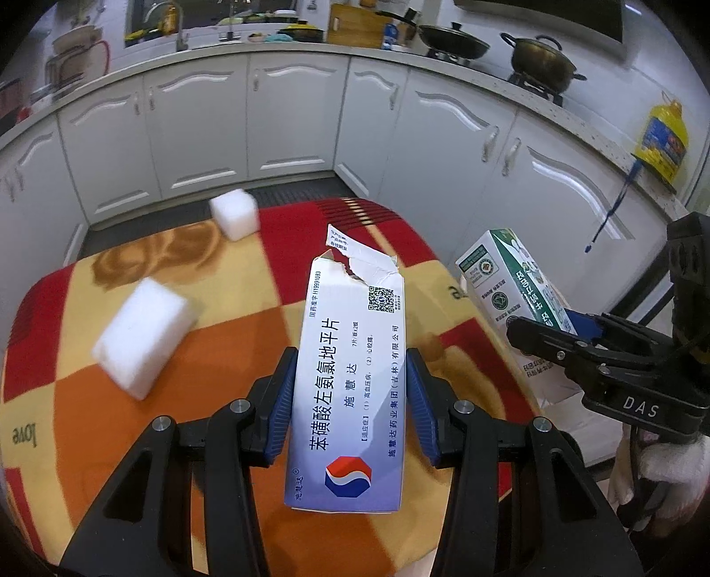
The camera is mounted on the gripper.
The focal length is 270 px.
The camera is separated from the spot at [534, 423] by 0.064m.
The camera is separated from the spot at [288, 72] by 0.888m.
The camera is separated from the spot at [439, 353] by 0.225m.
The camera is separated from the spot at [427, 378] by 0.094m.
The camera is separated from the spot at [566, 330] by 0.134m.
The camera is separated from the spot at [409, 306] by 0.255m.
